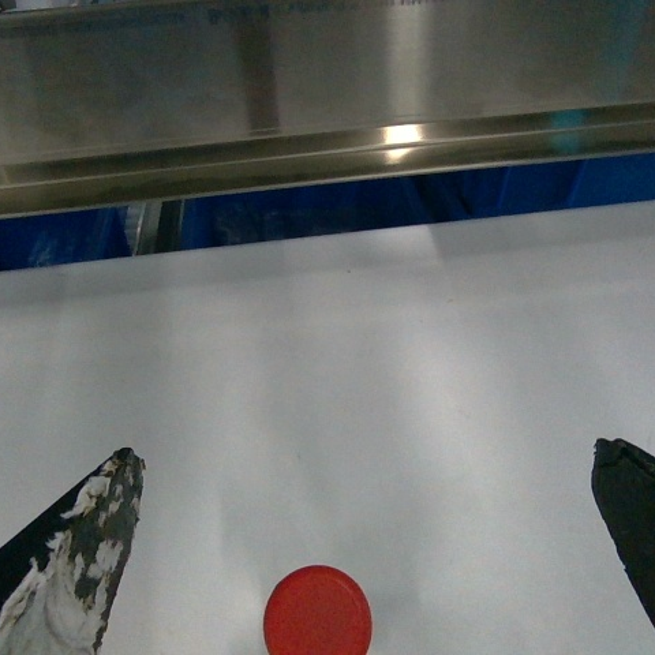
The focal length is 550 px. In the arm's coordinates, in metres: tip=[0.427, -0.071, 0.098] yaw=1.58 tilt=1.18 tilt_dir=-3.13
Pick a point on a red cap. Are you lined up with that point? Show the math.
Red cap: pixel (318, 616)
Where the gripper would land if lowered straight down: (358, 599)
Error right in the image ≈ -0.014 m
Error up in the image ≈ -0.005 m
Image right, in the arm's axes = (cos(yaw), sin(yaw)) = (cos(1.58), sin(1.58)) = (-0.009, 1.000)
Image up, in the arm's axes = (-sin(yaw), cos(yaw)) = (-1.000, -0.009)
Move = error right × image right + error up × image up = -0.014 × (-0.009, 1.000) + (-0.005) × (-1.000, -0.009) = (0.005, -0.014) m
Goal = tip + move = (0.427, -0.071) + (0.005, -0.014) = (0.432, -0.085) m
Distance to move = √(0.005² + (-0.014)²) = 0.015 m
Lined up (within 0.02 m)? 0.015 < 0.02, so yes
